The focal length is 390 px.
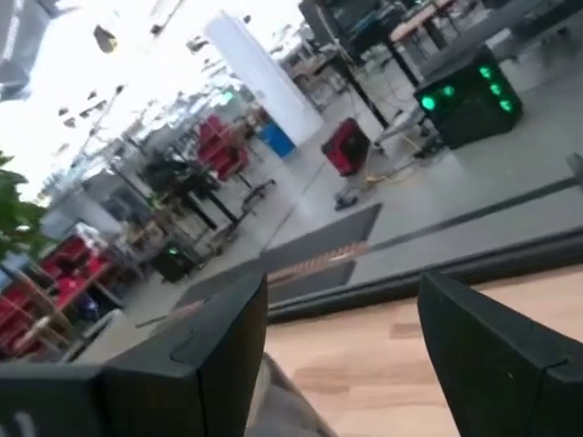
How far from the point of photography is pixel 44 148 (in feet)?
14.853

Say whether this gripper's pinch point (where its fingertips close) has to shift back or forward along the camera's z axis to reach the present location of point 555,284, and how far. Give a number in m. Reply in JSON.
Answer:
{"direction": "forward", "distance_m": 0.163}

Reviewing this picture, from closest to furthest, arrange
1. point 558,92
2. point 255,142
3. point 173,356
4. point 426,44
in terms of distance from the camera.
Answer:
point 173,356 → point 558,92 → point 426,44 → point 255,142

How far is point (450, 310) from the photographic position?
8.4 centimetres

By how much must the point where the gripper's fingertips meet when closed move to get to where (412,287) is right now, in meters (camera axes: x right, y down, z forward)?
(0.100, 0.046, 0.262)

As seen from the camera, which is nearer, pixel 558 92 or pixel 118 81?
pixel 558 92

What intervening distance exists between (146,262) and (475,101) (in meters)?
4.104

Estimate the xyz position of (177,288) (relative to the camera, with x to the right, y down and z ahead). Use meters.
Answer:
(-1.438, 0.888, 5.047)

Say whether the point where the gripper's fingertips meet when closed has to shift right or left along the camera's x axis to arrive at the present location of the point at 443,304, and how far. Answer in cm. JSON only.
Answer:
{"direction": "right", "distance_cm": 2.0}

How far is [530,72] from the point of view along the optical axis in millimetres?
2917

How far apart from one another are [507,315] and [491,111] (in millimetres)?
2765

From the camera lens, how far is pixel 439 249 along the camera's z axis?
1.965 metres

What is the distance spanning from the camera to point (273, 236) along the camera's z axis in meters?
4.195

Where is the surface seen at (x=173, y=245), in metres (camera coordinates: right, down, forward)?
(-1.519, 0.352, 5.124)

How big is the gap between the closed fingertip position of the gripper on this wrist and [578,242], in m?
0.250

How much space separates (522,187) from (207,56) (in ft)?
13.934

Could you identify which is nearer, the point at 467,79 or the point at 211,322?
the point at 211,322

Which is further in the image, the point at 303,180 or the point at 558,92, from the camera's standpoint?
the point at 303,180

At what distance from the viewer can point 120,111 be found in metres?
4.752

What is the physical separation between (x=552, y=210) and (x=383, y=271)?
0.877 meters

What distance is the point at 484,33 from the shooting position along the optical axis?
2.460 m

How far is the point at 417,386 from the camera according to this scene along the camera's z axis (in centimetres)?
28.7

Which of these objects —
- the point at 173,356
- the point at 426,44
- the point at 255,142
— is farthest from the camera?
the point at 255,142

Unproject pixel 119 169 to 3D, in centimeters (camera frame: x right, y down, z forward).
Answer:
(-206.7, -59.2, 481.3)

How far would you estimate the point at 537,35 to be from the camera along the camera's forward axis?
2.630m

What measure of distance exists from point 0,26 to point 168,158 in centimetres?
201.6

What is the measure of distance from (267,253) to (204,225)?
1666 millimetres
